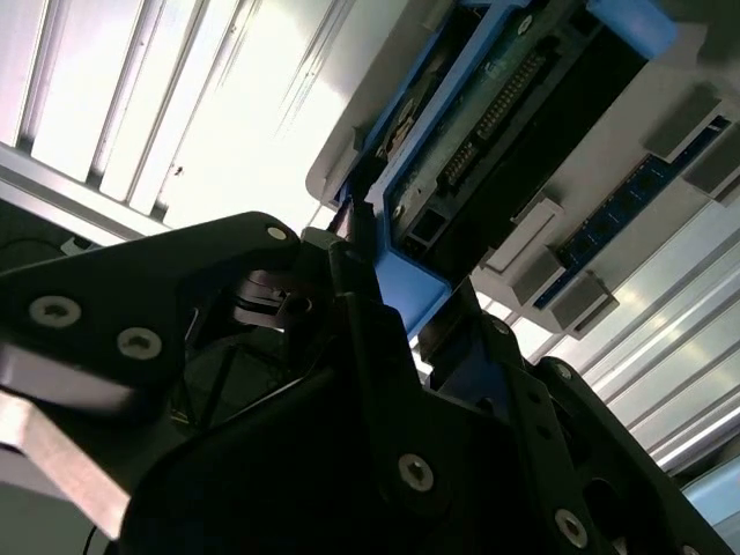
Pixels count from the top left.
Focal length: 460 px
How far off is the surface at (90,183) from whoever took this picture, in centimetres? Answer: 27.5 centimetres
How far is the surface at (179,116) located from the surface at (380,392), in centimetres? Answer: 23.6 centimetres
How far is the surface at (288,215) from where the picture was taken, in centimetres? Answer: 28.5 centimetres
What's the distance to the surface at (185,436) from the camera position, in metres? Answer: 0.066 metres
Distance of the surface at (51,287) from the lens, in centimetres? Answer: 6.6 centimetres
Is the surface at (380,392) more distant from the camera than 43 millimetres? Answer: yep
